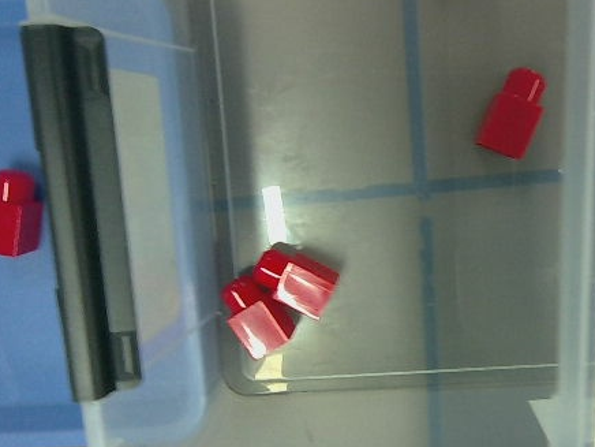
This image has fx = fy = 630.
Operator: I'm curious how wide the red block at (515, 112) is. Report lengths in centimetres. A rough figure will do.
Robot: 3cm
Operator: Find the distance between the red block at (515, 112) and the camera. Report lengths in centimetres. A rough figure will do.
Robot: 42cm
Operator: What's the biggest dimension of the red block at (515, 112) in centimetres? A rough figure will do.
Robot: 6cm
